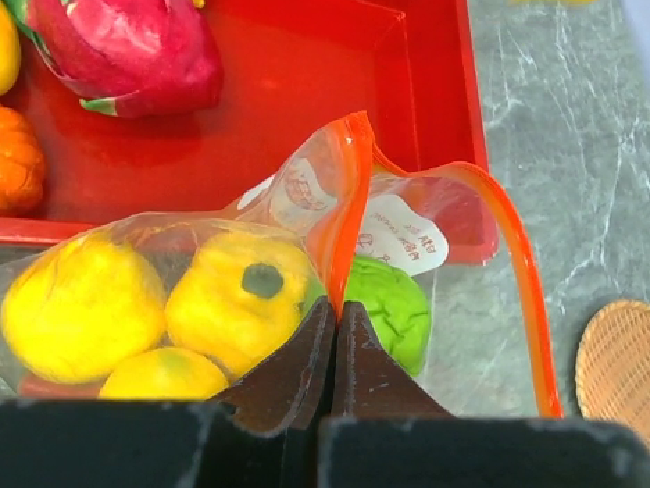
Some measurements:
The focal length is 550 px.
How far off is the surface at 552,269 from whoever took this picture, in meters?
Answer: Depth: 0.547 m.
What's the distance to the surface at 35,57 from the camera position, in meters?
Answer: It's about 0.396 m away.
Please report the distance between the lens and the surface at 384,146. Measure in meters.
Answer: Close to 0.498 m.
I'm wondering how far the surface at 289,460 is from the surface at 35,57. Measure in meters.
Answer: About 0.429 m, straight-line.
Work out how far the surface at 289,460 is from the camera's viewpoint. Measure in meters.
Answer: Roughly 0.048 m from the viewpoint.
Which is nearest the camera out of the surface at 374,424 and the surface at 629,381?
Answer: Closer: the surface at 374,424
What distance is the surface at 88,180 from the camera at, in meters?
Answer: It's roughly 0.389 m from the lens.
Now find how far the surface at 88,180 is from the surface at 552,269. Measure in meters.
Answer: They're about 0.435 m apart.
